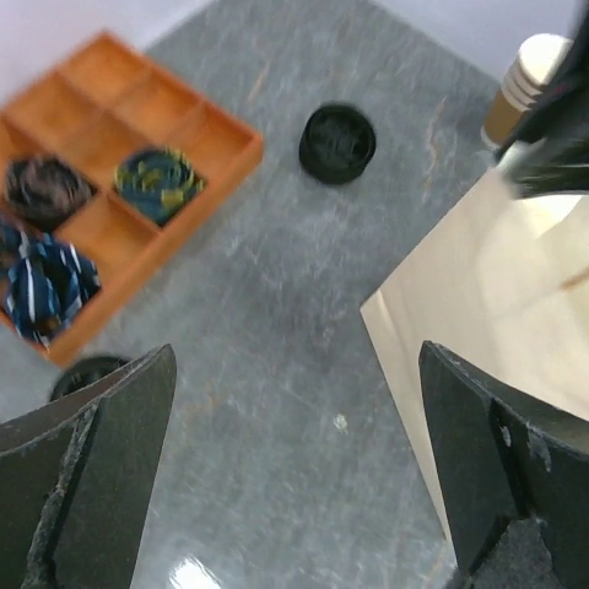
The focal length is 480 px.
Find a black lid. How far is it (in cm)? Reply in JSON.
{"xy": [339, 138], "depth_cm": 59.5}
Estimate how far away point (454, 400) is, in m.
0.12
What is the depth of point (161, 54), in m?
0.67
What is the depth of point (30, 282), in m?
0.46
